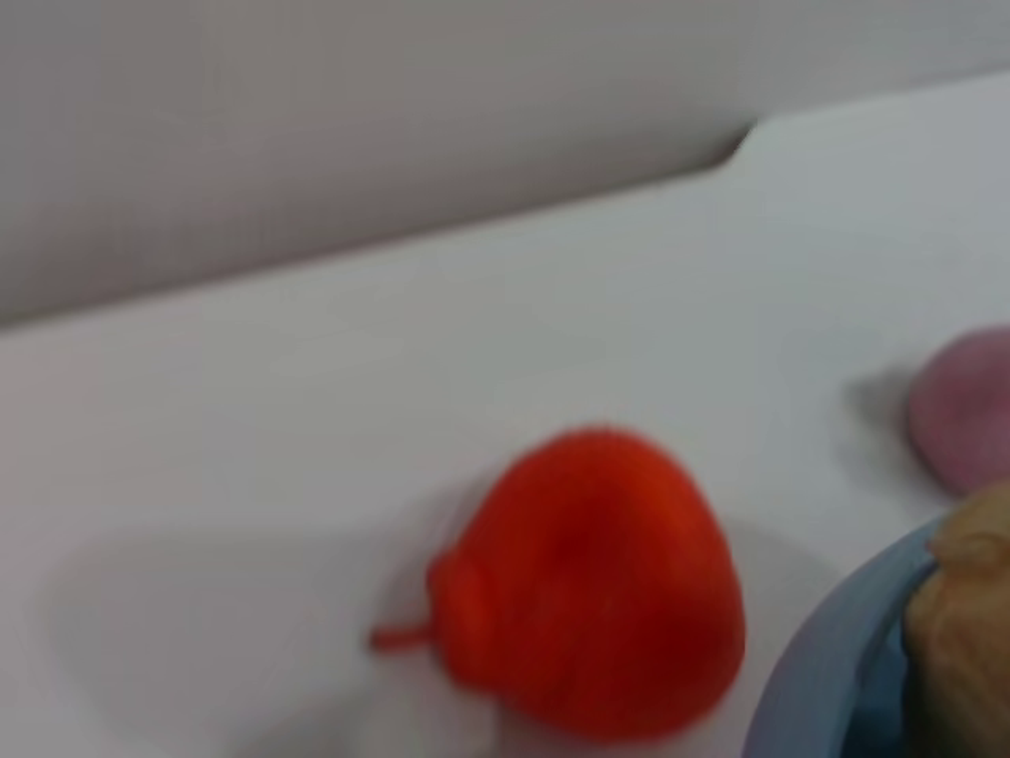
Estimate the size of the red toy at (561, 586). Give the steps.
Actual size: about 8.0 cm
Edge pixels: (477, 517), (710, 708)
Size in pixels = sqrt((710 - 477)^2 + (708 - 517)^2) = 301 px
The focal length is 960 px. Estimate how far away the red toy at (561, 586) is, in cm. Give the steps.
Depth = focal length * actual size / size in pixels = 960 * 8.0 / 301 = 25.5 cm
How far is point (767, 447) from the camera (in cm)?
35.7
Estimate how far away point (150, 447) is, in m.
0.300
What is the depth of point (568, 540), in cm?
25.0
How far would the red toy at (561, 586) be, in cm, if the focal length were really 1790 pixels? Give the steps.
Depth = focal length * actual size / size in pixels = 1790 * 8.0 / 301 = 47.6 cm
